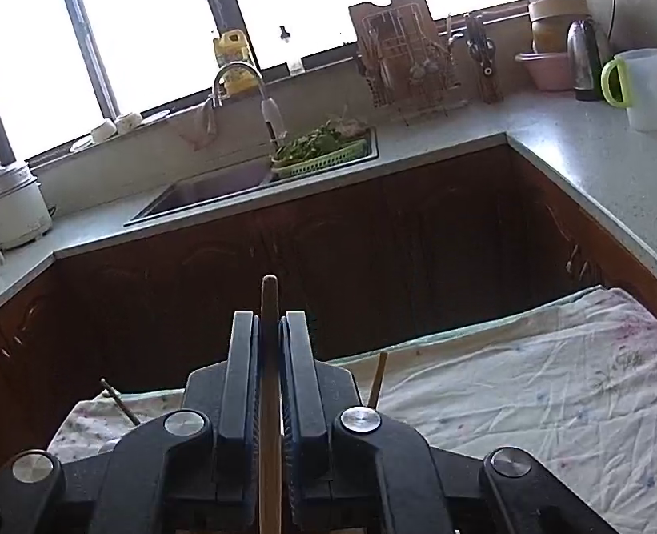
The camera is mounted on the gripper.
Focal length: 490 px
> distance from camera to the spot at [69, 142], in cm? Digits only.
202.1
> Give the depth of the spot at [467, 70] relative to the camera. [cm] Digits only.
149.4
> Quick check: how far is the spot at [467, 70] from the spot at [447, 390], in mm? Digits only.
1276
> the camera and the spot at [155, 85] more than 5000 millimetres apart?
Nope
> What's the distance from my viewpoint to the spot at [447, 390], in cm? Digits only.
53.5
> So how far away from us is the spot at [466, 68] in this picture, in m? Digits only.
1.490
